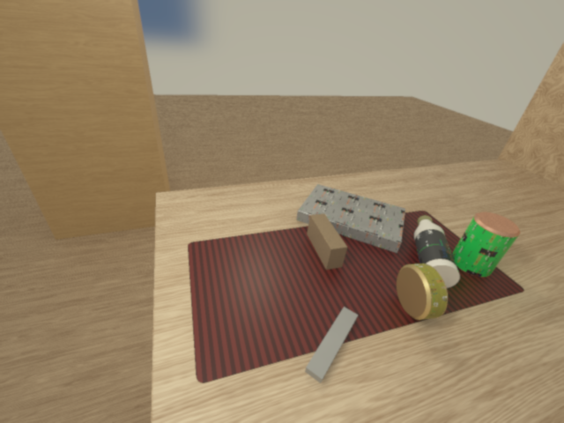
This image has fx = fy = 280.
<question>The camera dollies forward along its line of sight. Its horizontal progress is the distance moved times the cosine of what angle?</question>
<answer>34°</answer>
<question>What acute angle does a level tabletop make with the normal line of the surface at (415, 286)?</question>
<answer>0°</answer>
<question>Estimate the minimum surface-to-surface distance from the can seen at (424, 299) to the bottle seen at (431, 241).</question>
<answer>3 cm</answer>
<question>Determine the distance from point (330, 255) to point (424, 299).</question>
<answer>16 cm</answer>
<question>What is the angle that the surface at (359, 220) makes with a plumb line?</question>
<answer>90°</answer>
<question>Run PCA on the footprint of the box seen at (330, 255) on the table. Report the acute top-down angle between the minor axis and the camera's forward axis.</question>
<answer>74°</answer>
